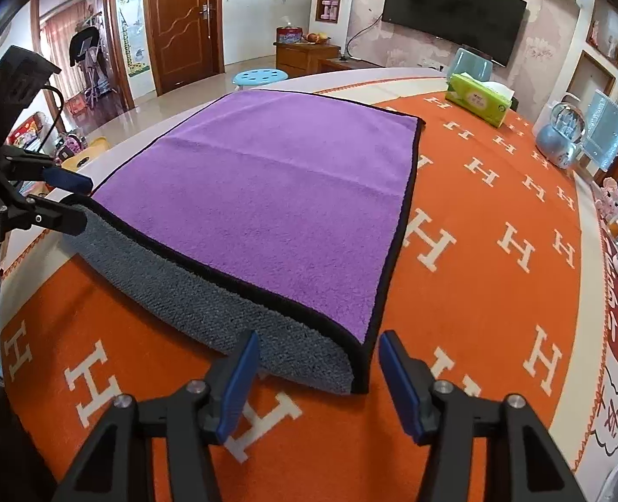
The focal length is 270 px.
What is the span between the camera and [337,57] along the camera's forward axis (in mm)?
1976

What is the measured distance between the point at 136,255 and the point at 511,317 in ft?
0.916

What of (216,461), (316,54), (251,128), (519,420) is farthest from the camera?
(316,54)

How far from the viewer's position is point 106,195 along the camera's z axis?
20.3 centimetres

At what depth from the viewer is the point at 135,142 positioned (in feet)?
0.890

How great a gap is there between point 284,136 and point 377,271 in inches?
7.01

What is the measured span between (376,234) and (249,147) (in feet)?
0.508

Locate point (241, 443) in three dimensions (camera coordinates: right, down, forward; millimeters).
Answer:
(-36, 99, 107)

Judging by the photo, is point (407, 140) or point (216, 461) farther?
point (407, 140)

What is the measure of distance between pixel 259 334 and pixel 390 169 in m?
0.196

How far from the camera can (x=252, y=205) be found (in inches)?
7.83

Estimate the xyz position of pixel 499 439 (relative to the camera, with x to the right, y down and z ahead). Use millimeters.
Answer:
(53, 51, 44)

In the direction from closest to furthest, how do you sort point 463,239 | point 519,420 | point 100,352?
point 519,420 → point 100,352 → point 463,239

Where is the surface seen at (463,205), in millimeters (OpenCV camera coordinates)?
(153, -48, 226)

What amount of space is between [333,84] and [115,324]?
1.518 ft

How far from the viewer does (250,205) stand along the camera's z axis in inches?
7.83

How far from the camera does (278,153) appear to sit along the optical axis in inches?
9.51

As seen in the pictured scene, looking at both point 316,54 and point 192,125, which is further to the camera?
point 316,54

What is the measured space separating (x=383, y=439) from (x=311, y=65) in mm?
2510

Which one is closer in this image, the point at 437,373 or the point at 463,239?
the point at 437,373

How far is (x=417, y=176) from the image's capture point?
0.802ft

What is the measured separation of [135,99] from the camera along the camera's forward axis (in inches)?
85.07

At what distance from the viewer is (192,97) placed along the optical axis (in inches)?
85.76
